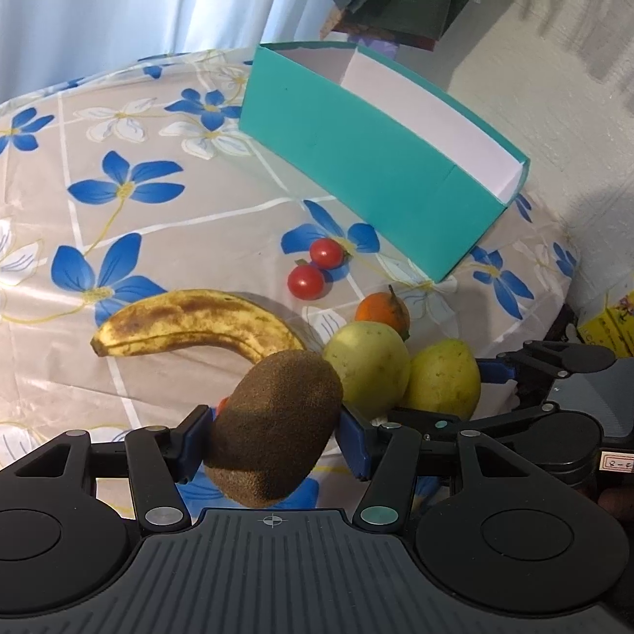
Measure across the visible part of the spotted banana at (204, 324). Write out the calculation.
Physical span ≈ 11.6 cm
Opposite edges: (106, 320), (291, 329)
Span in pixels = √((291 - 106)² + (329 - 320)²) = 185 px
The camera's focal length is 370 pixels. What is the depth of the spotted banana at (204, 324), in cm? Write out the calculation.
Distance from the camera = focal length × physical span / span in pixels = 370 × 11.6 / 185 = 23.2 cm
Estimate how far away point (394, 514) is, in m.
0.061
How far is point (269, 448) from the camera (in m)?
0.118
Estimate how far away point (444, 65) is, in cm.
54.0
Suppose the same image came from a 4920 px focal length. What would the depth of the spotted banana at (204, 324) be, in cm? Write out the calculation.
Distance from the camera = focal length × physical span / span in pixels = 4920 × 11.6 / 185 = 308.5 cm
